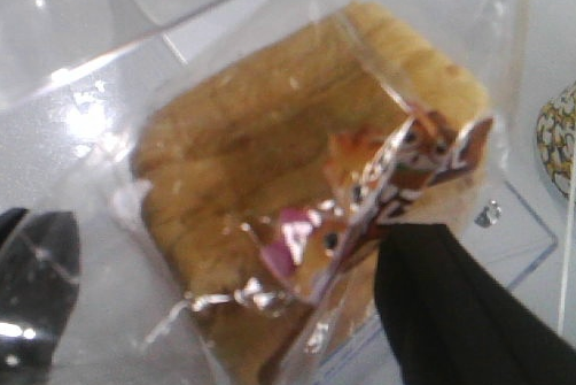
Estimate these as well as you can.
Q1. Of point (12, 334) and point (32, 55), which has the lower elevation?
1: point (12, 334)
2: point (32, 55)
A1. 2

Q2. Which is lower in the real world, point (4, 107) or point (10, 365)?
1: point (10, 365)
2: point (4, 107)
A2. 2

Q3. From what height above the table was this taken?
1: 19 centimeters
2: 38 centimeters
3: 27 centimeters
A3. 3

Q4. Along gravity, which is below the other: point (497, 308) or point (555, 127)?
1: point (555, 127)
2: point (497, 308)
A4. 1

